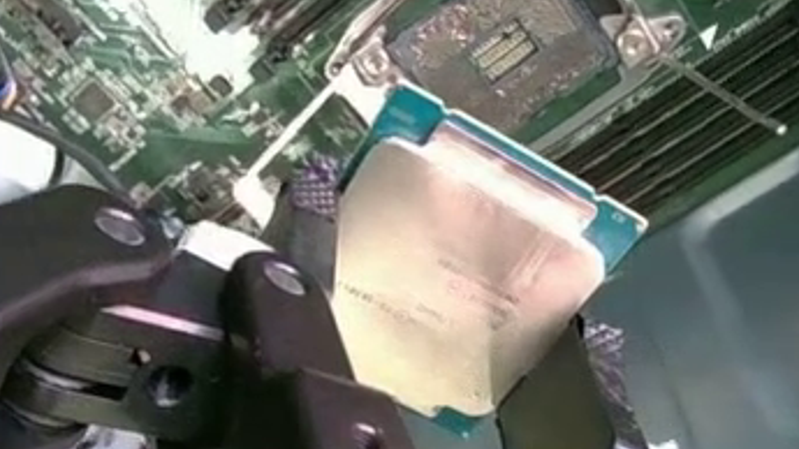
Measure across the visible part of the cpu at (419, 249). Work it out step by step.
Physical size ≈ 4.2 cm
Endpoints: (337, 202), (559, 330)
Size in pixels = √((559 - 337)² + (330 - 202)²) = 256 px
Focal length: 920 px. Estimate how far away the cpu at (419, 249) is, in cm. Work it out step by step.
Distance from the camera = focal length · physical size / size in pixels = 920 · 4.2 / 256 = 15.1 cm
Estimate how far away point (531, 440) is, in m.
0.147
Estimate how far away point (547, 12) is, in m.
0.292
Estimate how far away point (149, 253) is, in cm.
10.3
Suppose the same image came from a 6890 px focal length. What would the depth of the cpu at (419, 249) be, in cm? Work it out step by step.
Distance from the camera = focal length · physical size / size in pixels = 6890 · 4.2 / 256 = 113.0 cm
